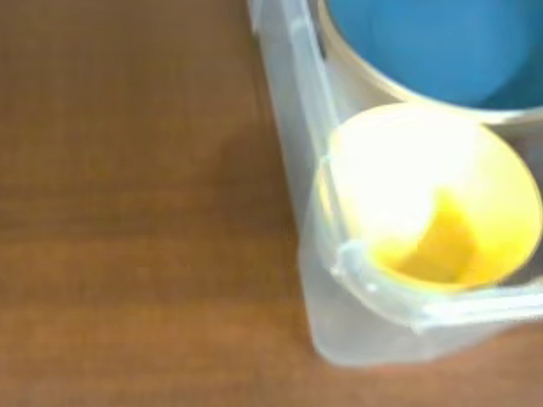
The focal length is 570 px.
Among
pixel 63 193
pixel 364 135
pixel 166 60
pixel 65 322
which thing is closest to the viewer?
pixel 65 322

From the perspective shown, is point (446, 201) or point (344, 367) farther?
point (446, 201)

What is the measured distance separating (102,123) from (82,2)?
13.1cm

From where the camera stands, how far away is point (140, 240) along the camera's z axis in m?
0.36

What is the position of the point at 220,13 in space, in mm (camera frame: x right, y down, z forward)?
(-44, -158, 485)

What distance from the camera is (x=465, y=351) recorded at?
35.5 centimetres

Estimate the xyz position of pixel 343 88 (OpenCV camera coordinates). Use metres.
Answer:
(0.053, -0.087, 0.451)

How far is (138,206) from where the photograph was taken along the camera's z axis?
14.75 inches

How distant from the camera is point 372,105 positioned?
16.21 inches

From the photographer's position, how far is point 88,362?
314 mm

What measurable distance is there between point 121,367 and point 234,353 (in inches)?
2.65

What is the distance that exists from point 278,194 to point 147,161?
0.09 meters

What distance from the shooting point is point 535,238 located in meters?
0.31

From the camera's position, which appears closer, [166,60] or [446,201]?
[446,201]

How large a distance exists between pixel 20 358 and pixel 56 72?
225 mm

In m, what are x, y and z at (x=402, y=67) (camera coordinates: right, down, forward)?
(0.095, -0.100, 0.447)

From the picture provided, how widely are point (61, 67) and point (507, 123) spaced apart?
0.32m

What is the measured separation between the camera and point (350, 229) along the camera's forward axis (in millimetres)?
235

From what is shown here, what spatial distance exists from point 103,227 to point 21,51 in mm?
176

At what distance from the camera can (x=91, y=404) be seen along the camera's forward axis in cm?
30.2

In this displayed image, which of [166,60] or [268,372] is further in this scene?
[166,60]

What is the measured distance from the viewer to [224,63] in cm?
45.5

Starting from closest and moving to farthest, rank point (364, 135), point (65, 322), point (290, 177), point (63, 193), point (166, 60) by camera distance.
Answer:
point (65, 322) → point (364, 135) → point (63, 193) → point (290, 177) → point (166, 60)
